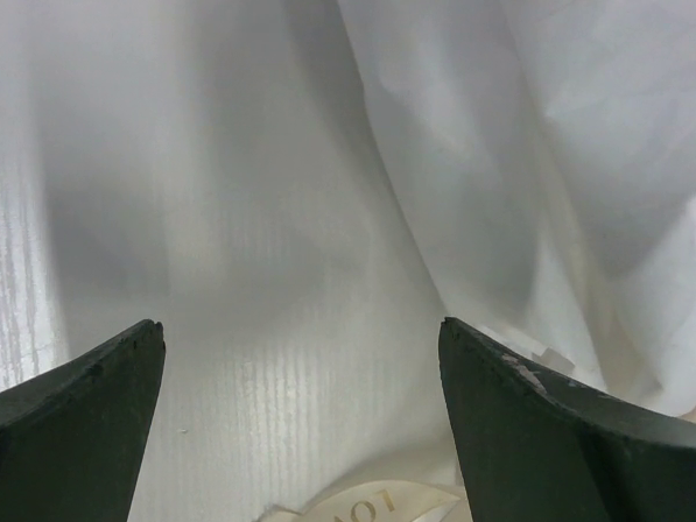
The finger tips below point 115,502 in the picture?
No.
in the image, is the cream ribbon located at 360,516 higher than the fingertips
No.
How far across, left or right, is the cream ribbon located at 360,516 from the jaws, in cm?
It comes to 2.3 cm to the right.
